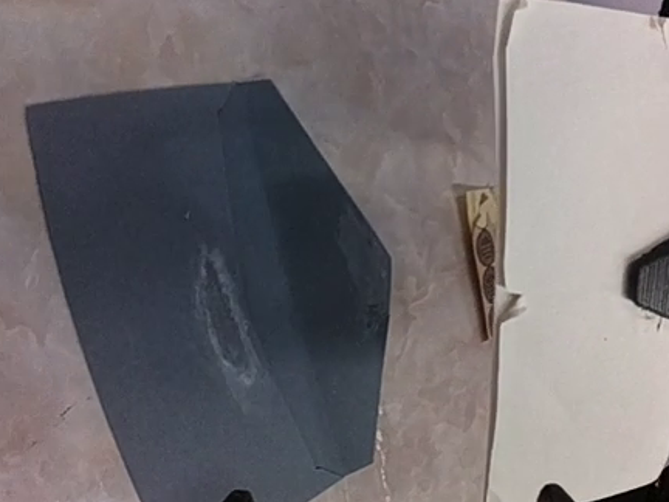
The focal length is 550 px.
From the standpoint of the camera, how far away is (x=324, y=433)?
28.6 cm

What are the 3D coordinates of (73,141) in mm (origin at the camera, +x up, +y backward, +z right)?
(46, -215, -113)

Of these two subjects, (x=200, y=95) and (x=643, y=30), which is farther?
(x=200, y=95)

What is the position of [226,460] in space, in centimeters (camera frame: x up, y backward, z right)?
(-9.9, -24.6, -5.3)

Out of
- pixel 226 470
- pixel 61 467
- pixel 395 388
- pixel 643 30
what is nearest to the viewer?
pixel 643 30

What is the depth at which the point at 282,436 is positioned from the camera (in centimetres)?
26.7

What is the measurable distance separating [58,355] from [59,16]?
148 mm

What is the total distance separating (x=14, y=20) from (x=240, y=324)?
17.7 centimetres

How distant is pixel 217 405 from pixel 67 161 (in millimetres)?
128

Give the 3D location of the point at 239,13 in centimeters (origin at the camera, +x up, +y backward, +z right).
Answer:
(12.9, -27.8, -5.4)

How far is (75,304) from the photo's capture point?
0.687 ft

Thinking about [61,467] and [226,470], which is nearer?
[61,467]

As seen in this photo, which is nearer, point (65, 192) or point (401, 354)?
point (65, 192)

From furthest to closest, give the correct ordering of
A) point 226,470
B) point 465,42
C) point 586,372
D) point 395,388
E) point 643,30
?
point 465,42
point 395,388
point 226,470
point 586,372
point 643,30

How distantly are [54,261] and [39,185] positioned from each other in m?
0.032

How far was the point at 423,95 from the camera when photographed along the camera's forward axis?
37.6 cm

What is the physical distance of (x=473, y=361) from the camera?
1.248 feet

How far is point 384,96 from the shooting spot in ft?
1.144

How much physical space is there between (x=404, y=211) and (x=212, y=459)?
19.2 cm

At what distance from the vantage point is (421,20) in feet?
1.272

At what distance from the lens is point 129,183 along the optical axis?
231mm

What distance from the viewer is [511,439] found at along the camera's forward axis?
0.168 meters

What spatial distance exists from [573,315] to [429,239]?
0.203m
